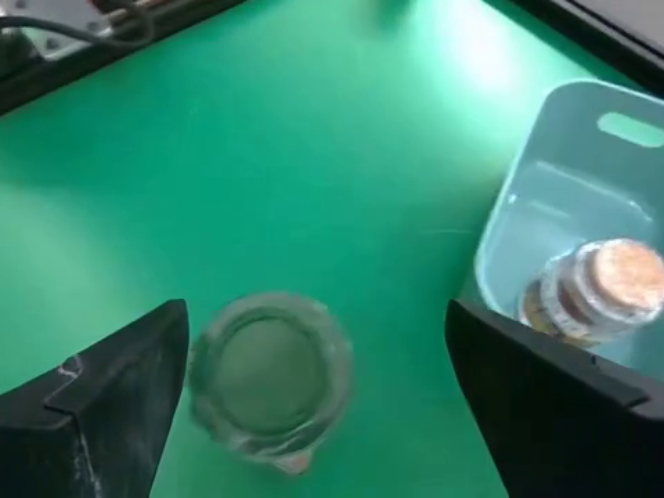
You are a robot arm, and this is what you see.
distance from camera to the small greenish jar at column 266, row 372?
=> ~119 mm.
distance from camera to the pale blue-green tray at column 565, row 194?
=> ~287 mm.
distance from camera to pixel column 385, row 363?
=> ~236 mm.
distance from camera to pixel column 147, row 446?
=> ~77 mm.
distance from camera to pixel column 584, row 275?
=> ~205 mm.
distance from camera to pixel column 25, row 97?
=> ~292 mm.
Depth order question: does pixel column 316, row 118 come after pixel column 255, row 410 going away from the camera?
=> Yes.
The pale blue-green tray at column 565, row 194 from pixel column 255, row 410, distance?
=> ~246 mm.
